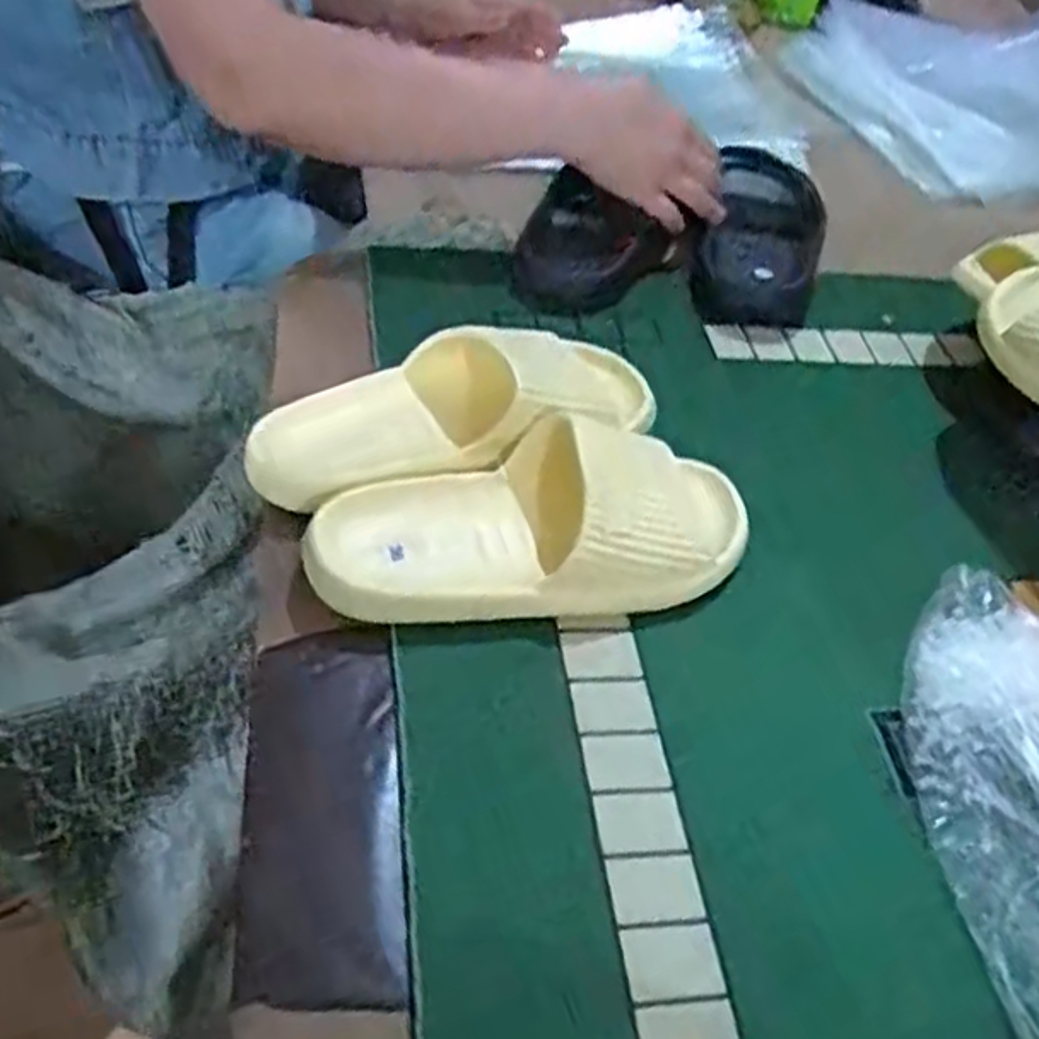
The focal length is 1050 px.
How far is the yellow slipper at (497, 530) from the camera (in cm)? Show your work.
Edge pixels: (305, 530), (747, 513)
Actual size across the line of sight ≈ 22.7 cm
Size in the image = √((747 − 305)² + (530 − 513)²) = 442 px
Distance = focal length × actual size ÷ size in the image = 1050 × 22.7 ÷ 442 = 53.9 cm
